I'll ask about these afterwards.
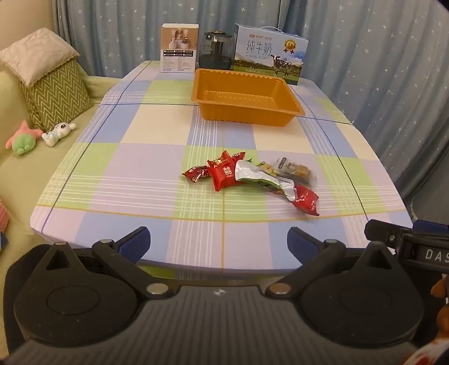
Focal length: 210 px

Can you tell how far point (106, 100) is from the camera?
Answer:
53.1 cm
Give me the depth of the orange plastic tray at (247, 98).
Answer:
59.4 cm
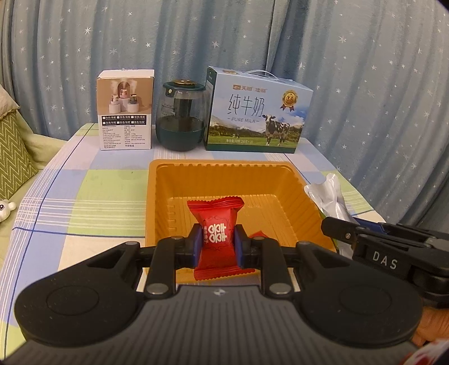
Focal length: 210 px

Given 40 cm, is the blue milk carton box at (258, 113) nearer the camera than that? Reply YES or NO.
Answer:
NO
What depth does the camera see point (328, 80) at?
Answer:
64.5 cm
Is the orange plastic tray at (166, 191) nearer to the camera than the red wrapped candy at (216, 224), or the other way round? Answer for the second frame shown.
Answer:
the red wrapped candy
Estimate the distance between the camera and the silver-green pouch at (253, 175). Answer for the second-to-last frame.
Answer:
34.9 cm
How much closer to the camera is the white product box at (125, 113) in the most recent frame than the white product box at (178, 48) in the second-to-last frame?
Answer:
21.2 cm
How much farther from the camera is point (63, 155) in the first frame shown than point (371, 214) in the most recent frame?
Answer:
37.6 cm
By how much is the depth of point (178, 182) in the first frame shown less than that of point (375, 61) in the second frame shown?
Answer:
18.8 cm
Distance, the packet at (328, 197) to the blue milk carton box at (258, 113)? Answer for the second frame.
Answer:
36.4 cm
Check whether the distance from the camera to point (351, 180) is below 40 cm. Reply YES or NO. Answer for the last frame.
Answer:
NO
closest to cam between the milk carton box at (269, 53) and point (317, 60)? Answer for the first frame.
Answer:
the milk carton box at (269, 53)
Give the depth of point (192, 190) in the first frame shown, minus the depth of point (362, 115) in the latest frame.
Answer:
-34.0 cm
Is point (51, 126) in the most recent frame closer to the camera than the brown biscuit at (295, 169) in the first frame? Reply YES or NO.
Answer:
NO
